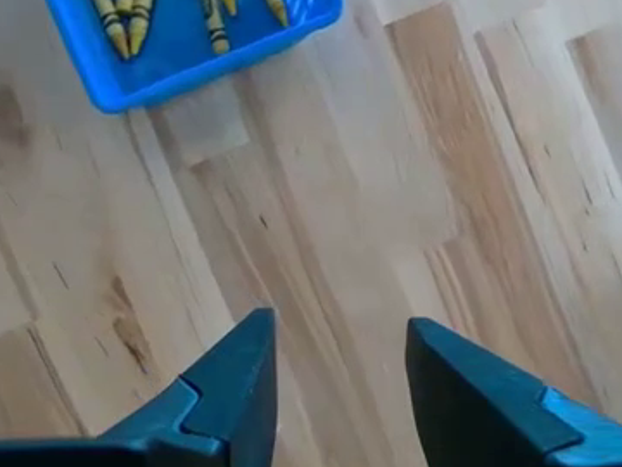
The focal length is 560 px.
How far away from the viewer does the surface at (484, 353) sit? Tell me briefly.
The surface at (484, 353) has a depth from the camera of 8.8 cm.
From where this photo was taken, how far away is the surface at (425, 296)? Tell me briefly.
The surface at (425, 296) sits 29.9 cm from the camera.
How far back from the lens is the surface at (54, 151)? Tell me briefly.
The depth of the surface at (54, 151) is 28.4 cm.
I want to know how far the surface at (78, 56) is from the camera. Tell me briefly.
The surface at (78, 56) is at a depth of 22.9 cm.
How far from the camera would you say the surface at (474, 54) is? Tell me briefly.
The surface at (474, 54) has a depth from the camera of 30.4 cm.
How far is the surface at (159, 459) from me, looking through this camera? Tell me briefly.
The surface at (159, 459) appears at a camera distance of 3.8 cm.
